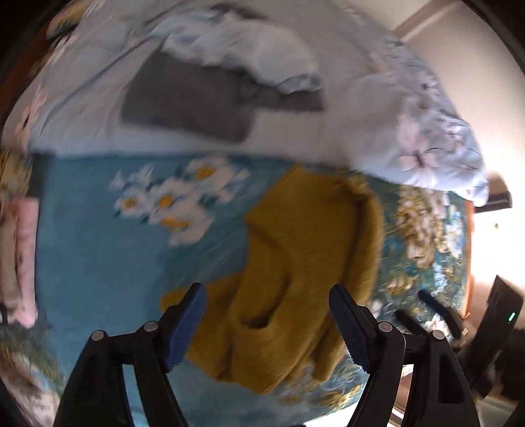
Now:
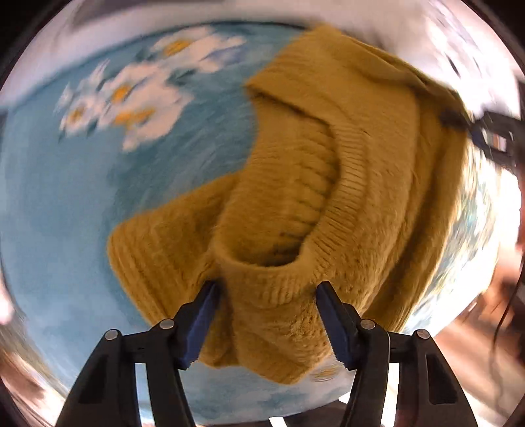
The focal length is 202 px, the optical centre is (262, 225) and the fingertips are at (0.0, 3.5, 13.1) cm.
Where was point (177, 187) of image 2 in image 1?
[203, 275]
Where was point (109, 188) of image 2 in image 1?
[158, 266]
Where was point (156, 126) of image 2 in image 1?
[191, 234]
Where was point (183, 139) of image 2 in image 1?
[208, 246]
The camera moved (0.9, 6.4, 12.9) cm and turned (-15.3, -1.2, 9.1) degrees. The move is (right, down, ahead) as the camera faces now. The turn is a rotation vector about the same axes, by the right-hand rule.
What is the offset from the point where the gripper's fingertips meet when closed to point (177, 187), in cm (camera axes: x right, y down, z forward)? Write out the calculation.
In image 1: (203, 275)
Lens distortion: too large to triangulate
Estimated depth ≈ 19.4 cm
Right of the camera ≈ -8.9 cm
Down from the camera ≈ -3.9 cm
From the fingertips = (right, down, depth) - fingertips = (-8.9, -3.9, 19.4) - (0.0, 3.5, 13.1) = (-8.9, -7.4, 6.3) cm
Between the fingers? no
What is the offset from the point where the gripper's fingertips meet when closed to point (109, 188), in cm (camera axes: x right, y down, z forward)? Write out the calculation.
In image 1: (158, 266)
Lens distortion: too large to triangulate
Estimated depth ≈ 18.2 cm
Right of the camera ≈ -17.7 cm
Down from the camera ≈ -4.2 cm
From the fingertips = (right, down, depth) - fingertips = (-17.7, -4.2, 18.2) - (0.0, 3.5, 13.1) = (-17.7, -7.7, 5.1) cm
Between the fingers? no
